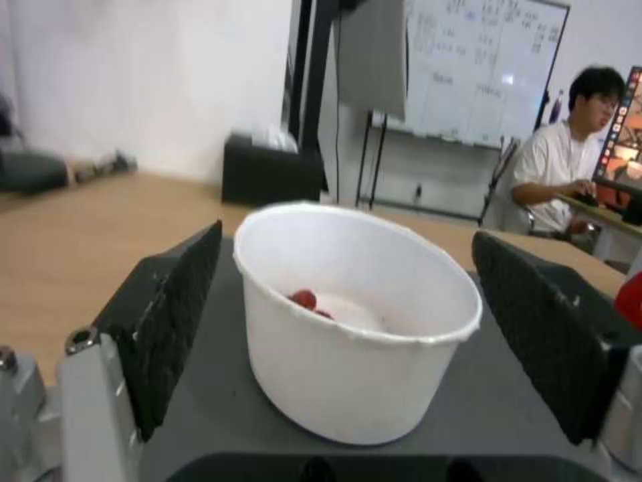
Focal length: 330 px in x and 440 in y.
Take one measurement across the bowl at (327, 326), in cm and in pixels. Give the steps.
Real size ≈ 22.1 cm
Edges: (277, 408), (392, 223)
Size in the image = √((392 - 277)² + (408 - 223)²) = 218 px
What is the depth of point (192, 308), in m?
0.103
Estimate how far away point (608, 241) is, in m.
1.560
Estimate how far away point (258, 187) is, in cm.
66.8
